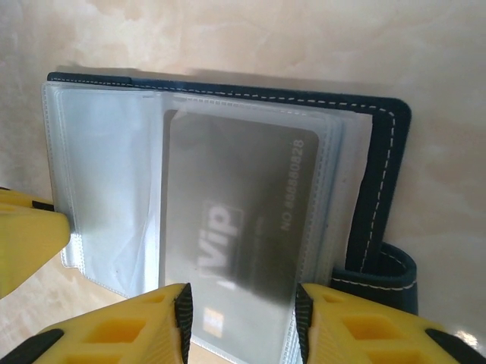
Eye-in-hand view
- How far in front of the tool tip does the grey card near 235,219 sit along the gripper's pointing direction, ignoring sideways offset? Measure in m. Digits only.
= 0.016
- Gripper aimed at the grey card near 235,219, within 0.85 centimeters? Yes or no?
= no
